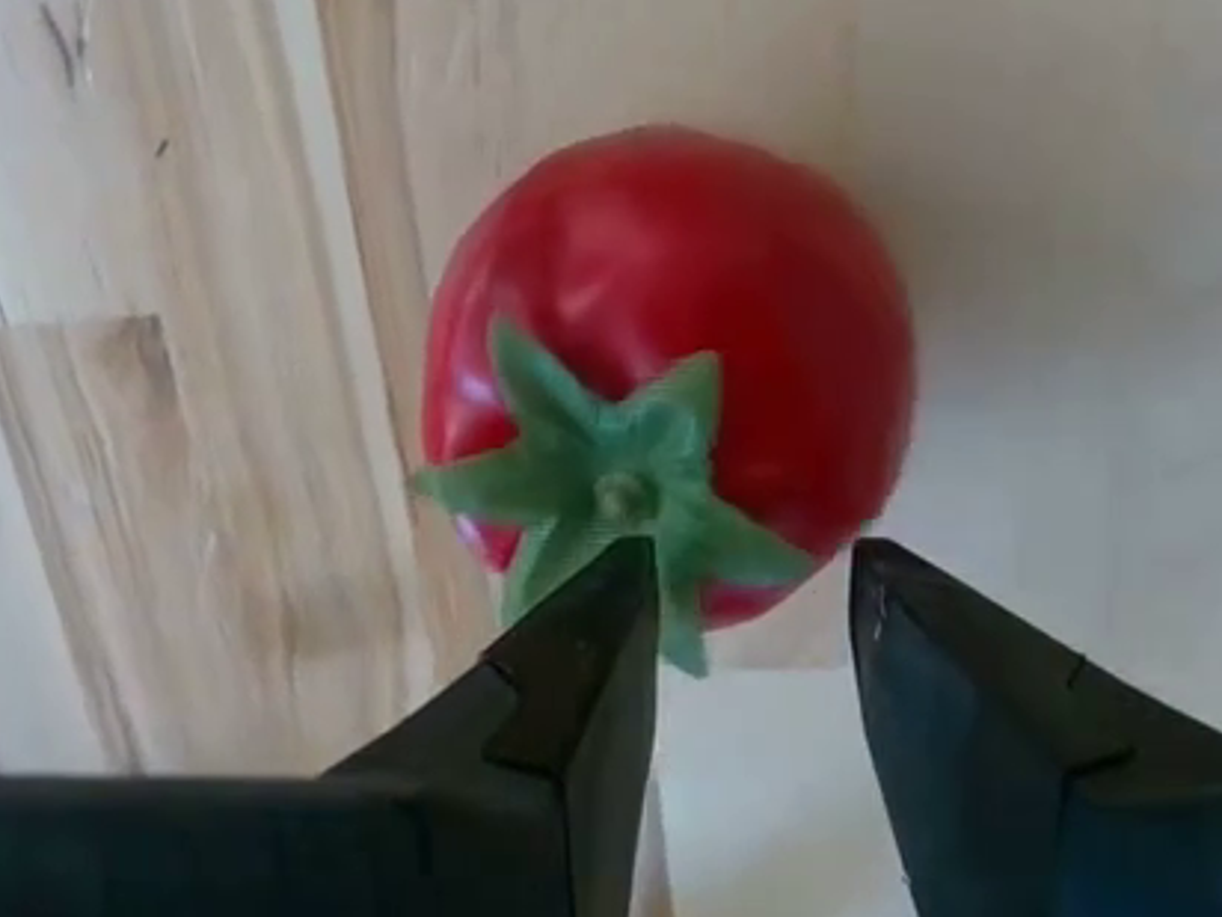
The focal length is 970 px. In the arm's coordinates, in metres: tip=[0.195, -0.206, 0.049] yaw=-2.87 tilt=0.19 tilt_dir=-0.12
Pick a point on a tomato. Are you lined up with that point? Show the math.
Tomato: at (665, 247)
Where the gripper would land: (767, 577)
Error right in the picture ≈ -0.014 m
Error up in the picture ≈ 0.037 m
Picture right, in the arm's axes = (cos(yaw), sin(yaw)) = (cos(-2.87), sin(-2.87)) = (-0.963, -0.268)
Picture up, in the arm's axes = (-sin(yaw), cos(yaw)) = (0.268, -0.963)
Move = error right × picture right + error up × picture up = -0.014 × (-0.963, -0.268) + 0.037 × (0.268, -0.963) = (0.023, -0.032) m
New position = tip + move = (0.195, -0.206) + (0.023, -0.032) = (0.218, -0.238) m
Distance to move = √(0.023² + (-0.032)²) = 0.039 m
Lined up (within 0.02 m)? 0.039 ≥ 0.02, so no
